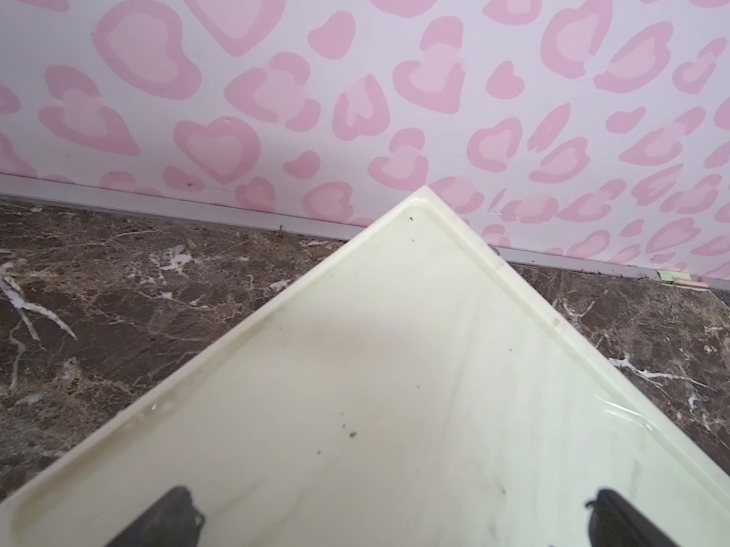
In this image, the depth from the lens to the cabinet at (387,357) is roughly 0.14 m.
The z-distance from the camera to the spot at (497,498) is 0.13 m.
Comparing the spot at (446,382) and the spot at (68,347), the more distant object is the spot at (68,347).
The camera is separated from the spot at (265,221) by 0.44 m.
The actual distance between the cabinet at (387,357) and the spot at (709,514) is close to 0.14 m.
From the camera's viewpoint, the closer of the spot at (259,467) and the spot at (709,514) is the spot at (259,467).
